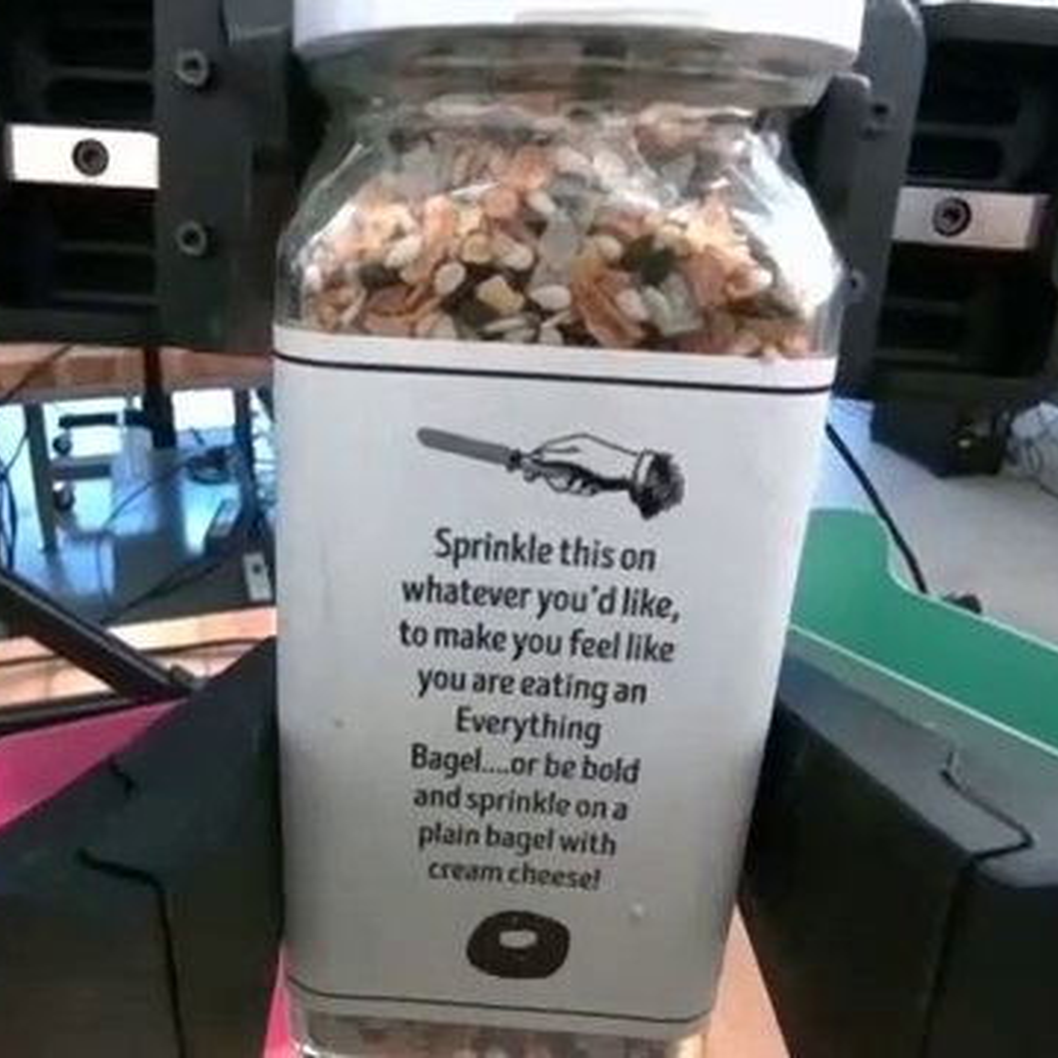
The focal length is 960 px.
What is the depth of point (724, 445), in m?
0.071
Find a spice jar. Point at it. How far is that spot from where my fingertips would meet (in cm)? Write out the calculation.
Where the fingertips would meet: at (518, 685), depth ≈ 10.9 cm
Spice jar: at (562, 268), depth ≈ 6.9 cm
Forward = object depth - fingertip depth = 6.9 - 10.9 = -4.0 cm
Right of the fingertips ≈ -0.1 cm
Down from the fingertips ≈ -3.7 cm
Distance = sqrt(forward^2 + right^2 + down^2) = sqrt((-4.0)^2 + (-0.1)^2 + (-3.7)^2) = 5.4 cm
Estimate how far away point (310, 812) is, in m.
0.085
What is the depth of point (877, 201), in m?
0.140
